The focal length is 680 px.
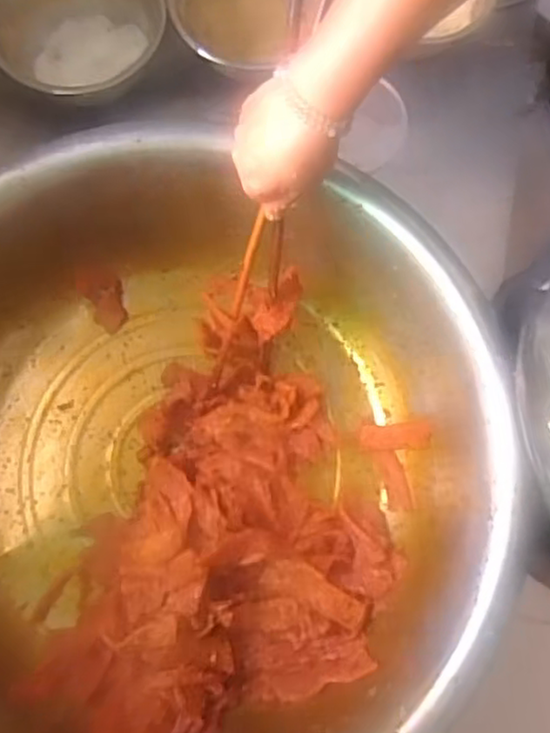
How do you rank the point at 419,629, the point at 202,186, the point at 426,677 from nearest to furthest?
1. the point at 426,677
2. the point at 419,629
3. the point at 202,186

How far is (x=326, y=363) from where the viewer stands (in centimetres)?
71.6

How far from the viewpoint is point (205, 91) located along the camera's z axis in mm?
805

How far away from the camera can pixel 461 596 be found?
54.2 cm

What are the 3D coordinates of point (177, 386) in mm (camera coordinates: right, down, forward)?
(-96, 17, 675)

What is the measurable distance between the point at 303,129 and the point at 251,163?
0.059 m

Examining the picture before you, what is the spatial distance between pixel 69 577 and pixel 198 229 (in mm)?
358

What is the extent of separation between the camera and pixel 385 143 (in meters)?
0.765

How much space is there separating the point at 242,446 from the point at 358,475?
0.131 meters

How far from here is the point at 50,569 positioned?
66.1 cm

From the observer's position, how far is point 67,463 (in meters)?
0.684

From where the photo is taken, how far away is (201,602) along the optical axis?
60.4 cm

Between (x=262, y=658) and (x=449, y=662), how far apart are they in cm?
19.4

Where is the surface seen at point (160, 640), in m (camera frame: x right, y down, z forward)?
(-0.094, 0.224, 0.588)

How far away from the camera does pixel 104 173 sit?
59.2cm

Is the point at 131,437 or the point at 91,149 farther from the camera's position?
the point at 131,437

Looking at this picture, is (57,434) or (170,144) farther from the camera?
(57,434)

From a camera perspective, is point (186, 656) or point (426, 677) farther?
point (186, 656)

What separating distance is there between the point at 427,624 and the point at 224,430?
239 millimetres

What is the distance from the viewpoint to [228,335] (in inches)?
24.65

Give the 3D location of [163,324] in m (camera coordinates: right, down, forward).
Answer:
(-0.116, -0.047, 0.709)

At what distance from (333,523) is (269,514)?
0.062m

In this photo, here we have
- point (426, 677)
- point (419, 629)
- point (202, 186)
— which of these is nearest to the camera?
point (426, 677)
